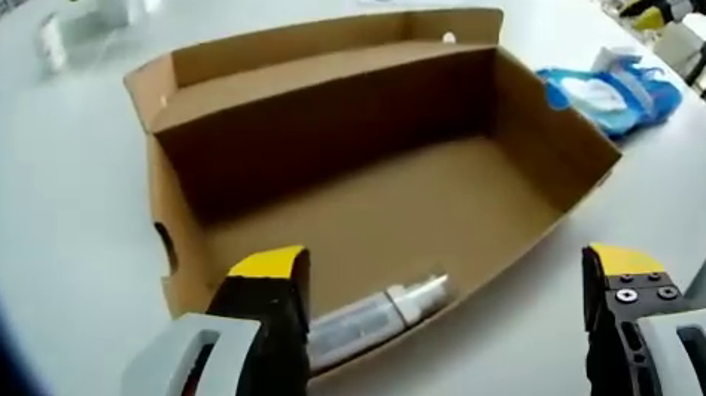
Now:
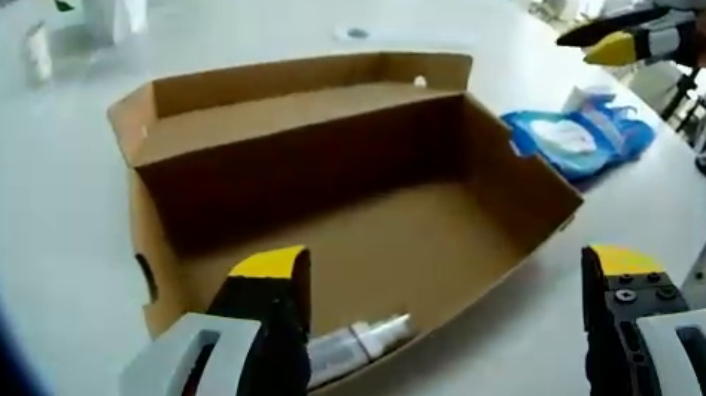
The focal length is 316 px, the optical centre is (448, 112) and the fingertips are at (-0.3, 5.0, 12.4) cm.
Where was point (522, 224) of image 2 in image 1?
[559, 179]
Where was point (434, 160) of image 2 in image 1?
[465, 116]
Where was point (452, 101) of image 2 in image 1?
[483, 55]
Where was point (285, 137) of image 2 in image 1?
[310, 94]
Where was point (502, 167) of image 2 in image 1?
[537, 121]
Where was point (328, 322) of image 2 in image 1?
[362, 287]
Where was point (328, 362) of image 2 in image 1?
[362, 330]
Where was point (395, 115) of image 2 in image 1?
[425, 69]
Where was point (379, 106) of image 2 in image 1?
[408, 60]
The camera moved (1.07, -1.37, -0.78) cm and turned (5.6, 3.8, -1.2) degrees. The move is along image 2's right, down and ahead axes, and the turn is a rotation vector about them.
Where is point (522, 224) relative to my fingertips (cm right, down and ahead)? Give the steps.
Match in image 1: (559, 179)
Lens distortion: too large to triangulate
Estimated depth ≈ 27.2 cm
Right of the camera ≈ 6.7 cm
Down from the camera ≈ 10.2 cm
From the fingertips = (right, down, depth) - fingertips = (6.7, 10.2, 27.2) - (-0.3, 5.0, 12.4) = (7.0, 5.2, 14.8) cm
If I closed now, would that point be between the fingertips? no
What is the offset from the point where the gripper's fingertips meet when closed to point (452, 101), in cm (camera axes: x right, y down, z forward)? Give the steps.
Match in image 1: (483, 55)
Lens distortion: too large to triangulate
Estimated depth ≈ 29.5 cm
Right of the camera = (x - centre x) · depth / focal length = (452 - 448) · 29.5 / 316 = 0.4 cm
Down from the camera = (y - centre y) · depth / focal length = (101 - 112) · 29.5 / 316 = -1.0 cm
From the fingertips = (right, down, depth) - fingertips = (0.4, -1.0, 29.5) - (-0.3, 5.0, 12.4) = (0.7, -6.0, 17.1) cm
If I closed now, would that point be between the fingertips? no
